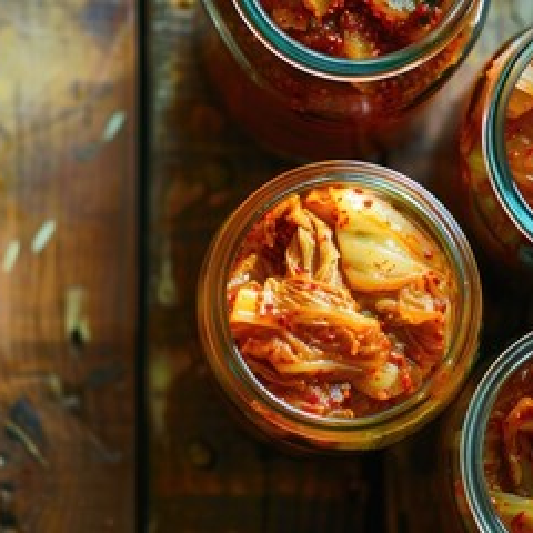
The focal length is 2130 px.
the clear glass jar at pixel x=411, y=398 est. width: 9.7 cm.
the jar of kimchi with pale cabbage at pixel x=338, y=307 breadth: 9.5 cm.
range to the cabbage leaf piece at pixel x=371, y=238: 71.8 cm.
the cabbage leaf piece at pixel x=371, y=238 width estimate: 2.6 cm.
